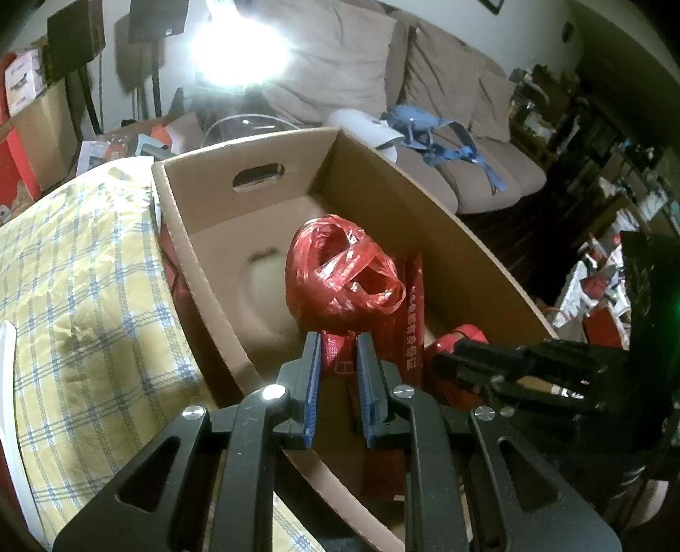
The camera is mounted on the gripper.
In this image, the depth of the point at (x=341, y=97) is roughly seven hundred four millimetres.
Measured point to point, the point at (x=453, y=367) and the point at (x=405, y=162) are seven hundred twenty-eight millimetres apart.
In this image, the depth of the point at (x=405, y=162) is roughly seven hundred thirty-nine millimetres.
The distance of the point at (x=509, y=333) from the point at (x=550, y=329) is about forty-seven millimetres.
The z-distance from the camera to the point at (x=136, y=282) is one hundred fifty-nine millimetres.
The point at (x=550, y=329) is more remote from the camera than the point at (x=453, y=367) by fifty-four millimetres.
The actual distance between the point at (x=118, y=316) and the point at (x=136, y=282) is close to thirty millimetres.
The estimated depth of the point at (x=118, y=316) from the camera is one hundred forty-two millimetres.
